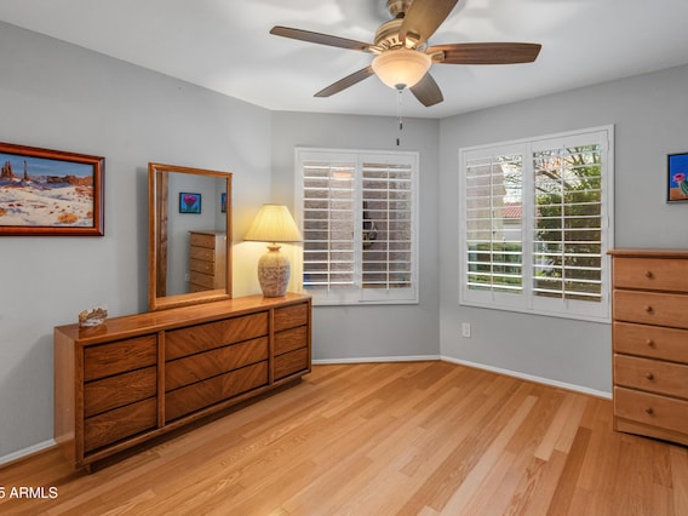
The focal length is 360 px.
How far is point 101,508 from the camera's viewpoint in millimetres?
1760

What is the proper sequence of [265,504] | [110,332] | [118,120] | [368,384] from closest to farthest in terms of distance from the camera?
[265,504] → [110,332] → [118,120] → [368,384]

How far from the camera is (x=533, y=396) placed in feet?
9.25

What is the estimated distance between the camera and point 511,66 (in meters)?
2.44

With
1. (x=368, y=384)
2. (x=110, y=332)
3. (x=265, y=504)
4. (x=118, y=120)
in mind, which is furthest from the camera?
(x=368, y=384)

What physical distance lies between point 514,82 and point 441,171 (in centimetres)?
106

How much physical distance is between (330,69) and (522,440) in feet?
9.17

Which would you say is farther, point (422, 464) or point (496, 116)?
point (496, 116)

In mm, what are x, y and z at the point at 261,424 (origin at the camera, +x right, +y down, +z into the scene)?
(-561, 1135, 2503)

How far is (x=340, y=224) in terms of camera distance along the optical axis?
350 cm

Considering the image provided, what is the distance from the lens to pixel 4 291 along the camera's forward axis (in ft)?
6.94

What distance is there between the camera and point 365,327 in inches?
142

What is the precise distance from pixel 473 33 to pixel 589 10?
582mm

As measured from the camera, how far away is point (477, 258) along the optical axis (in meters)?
3.39

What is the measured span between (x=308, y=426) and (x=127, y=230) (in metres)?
1.83

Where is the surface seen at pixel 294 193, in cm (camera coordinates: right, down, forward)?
(-46, -62, 350)

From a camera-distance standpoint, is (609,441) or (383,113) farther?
(383,113)

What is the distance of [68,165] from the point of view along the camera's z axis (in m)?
2.29

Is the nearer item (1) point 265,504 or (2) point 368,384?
(1) point 265,504

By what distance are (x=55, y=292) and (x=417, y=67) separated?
2432 millimetres

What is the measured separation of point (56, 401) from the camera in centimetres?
224

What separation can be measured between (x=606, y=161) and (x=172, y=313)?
134 inches

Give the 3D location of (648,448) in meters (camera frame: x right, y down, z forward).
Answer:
(1.84, 1.15, 2.11)
